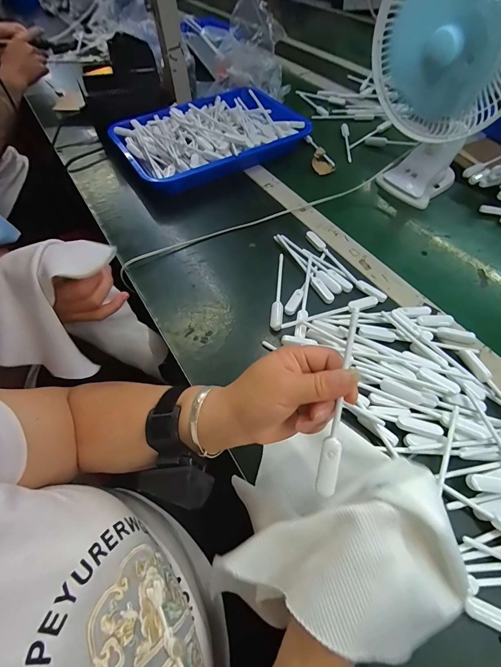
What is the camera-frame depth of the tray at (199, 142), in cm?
64.7
